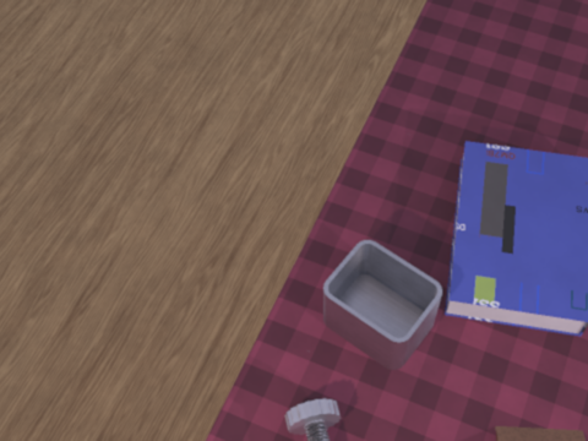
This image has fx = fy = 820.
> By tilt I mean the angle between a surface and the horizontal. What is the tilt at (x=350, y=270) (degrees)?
90°.
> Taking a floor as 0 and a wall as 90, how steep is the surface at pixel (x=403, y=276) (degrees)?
90°.
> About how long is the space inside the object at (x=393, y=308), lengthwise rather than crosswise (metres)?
0.085 metres.
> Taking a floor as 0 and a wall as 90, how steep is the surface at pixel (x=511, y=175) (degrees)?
0°.
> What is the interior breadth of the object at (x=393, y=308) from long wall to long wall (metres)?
0.066 metres.
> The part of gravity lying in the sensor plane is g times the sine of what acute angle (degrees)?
32°.
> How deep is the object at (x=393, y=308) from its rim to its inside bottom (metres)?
0.061 metres.
